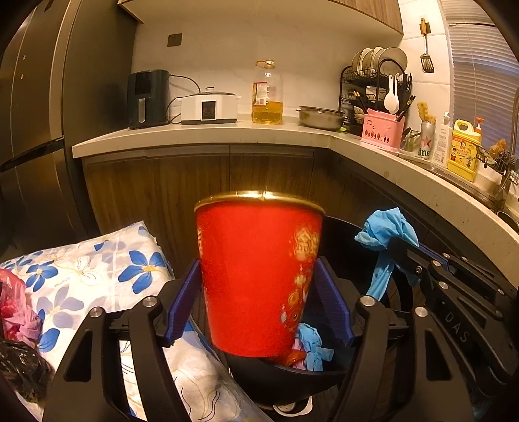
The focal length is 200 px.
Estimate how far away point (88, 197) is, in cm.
61.6
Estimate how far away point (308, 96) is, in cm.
104.2
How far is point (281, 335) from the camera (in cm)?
9.1
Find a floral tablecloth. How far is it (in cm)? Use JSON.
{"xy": [97, 276], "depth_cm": 23.1}
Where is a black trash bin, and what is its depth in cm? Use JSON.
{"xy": [285, 377], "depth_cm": 10.0}
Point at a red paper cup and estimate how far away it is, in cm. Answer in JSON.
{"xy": [259, 273], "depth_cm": 8.8}
